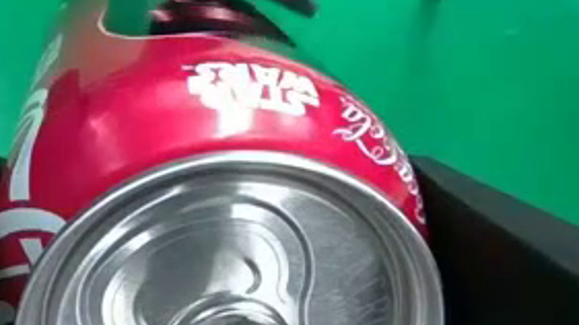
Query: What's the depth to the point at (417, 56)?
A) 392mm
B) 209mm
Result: A
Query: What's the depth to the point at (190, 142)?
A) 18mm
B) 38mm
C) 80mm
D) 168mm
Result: C
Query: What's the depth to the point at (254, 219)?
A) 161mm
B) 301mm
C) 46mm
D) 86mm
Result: D
